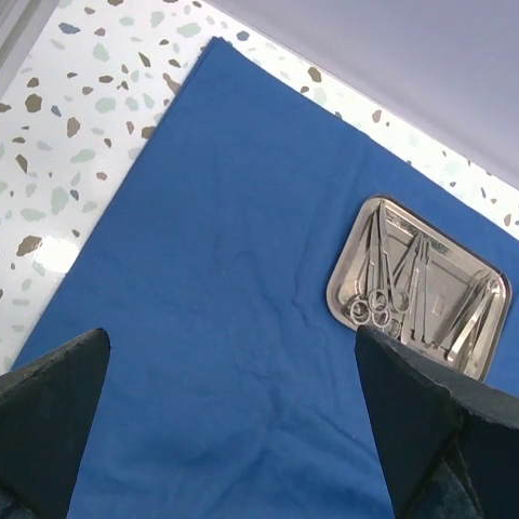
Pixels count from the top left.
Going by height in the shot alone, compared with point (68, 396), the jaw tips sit higher.
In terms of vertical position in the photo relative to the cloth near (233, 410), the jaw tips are further up.
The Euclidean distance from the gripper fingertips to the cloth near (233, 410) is 299 millimetres.
